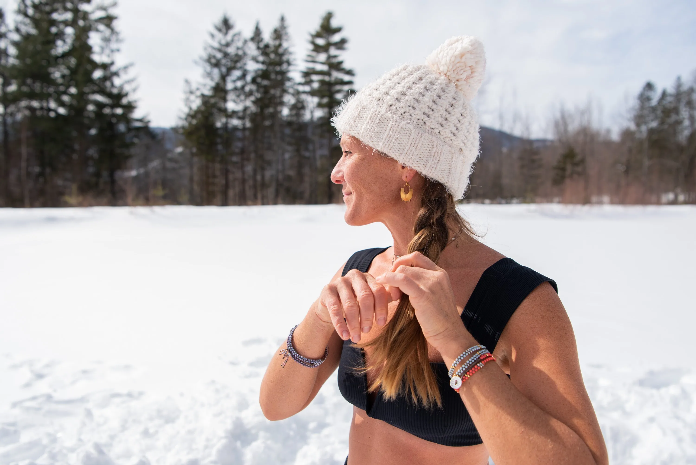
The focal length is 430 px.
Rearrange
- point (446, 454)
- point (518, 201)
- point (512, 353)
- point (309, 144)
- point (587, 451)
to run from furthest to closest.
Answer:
point (309, 144)
point (518, 201)
point (446, 454)
point (512, 353)
point (587, 451)

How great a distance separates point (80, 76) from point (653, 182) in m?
33.1

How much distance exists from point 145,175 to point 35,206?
19762mm

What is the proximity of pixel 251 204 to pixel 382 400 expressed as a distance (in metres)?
20.6

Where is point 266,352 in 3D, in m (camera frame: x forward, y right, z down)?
(4.45, -0.84, 1.24)

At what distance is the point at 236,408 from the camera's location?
10.8 feet

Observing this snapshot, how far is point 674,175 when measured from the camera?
36.4 meters

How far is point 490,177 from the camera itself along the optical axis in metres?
37.2

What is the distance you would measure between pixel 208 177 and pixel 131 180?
36.5ft

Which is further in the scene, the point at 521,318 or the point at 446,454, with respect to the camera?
the point at 446,454

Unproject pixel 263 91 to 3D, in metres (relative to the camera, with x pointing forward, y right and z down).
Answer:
(30.80, -6.03, -10.06)

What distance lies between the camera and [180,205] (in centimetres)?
1783

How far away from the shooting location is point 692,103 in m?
35.6

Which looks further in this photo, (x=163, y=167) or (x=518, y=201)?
(x=163, y=167)

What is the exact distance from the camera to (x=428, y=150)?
146 centimetres

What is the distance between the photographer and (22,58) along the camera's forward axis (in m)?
22.9

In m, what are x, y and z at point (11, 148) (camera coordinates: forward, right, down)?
(25.30, -19.72, -4.92)

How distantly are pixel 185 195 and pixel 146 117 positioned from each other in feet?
23.4

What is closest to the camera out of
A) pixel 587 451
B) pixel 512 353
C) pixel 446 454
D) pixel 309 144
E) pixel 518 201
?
pixel 587 451

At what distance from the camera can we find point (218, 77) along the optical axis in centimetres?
2956

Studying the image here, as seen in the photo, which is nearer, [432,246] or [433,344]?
[433,344]

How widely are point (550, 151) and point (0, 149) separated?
4261 centimetres

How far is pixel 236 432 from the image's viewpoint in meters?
3.01
